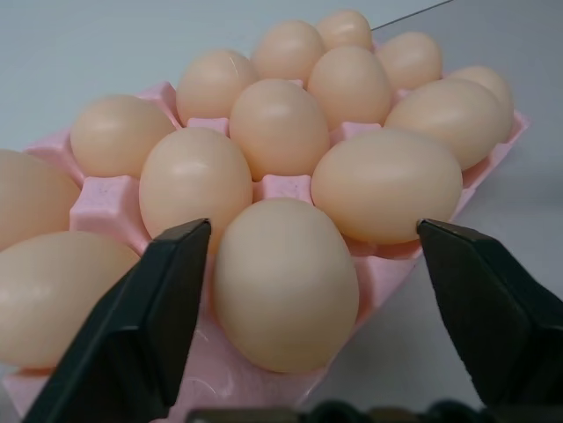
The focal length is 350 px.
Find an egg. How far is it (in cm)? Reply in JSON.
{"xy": [286, 283], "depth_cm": 8.2}
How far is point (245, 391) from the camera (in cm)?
9.4
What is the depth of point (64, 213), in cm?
11.4
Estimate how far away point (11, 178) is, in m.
0.11
